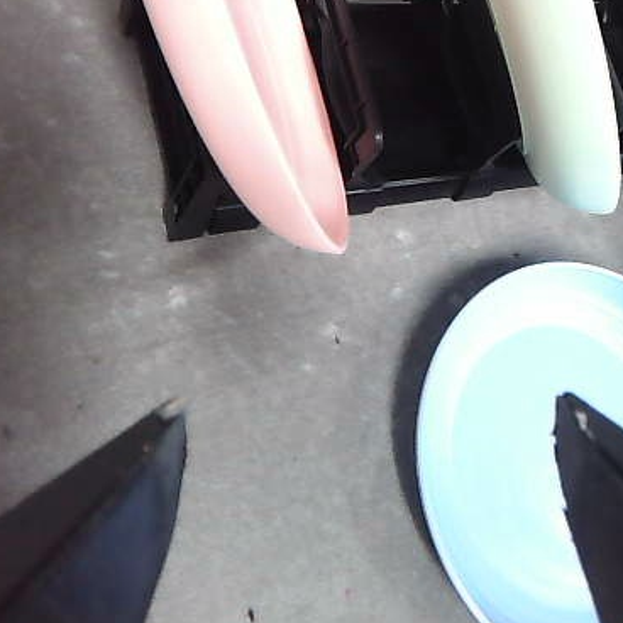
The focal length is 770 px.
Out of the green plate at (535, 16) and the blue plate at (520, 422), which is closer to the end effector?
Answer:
the green plate
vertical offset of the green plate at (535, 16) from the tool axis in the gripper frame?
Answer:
up 1.9 inches
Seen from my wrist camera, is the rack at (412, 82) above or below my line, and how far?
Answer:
up 0.1 inches
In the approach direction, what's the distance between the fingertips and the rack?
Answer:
12.7 inches
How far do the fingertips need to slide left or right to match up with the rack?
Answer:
right 0.8 inches
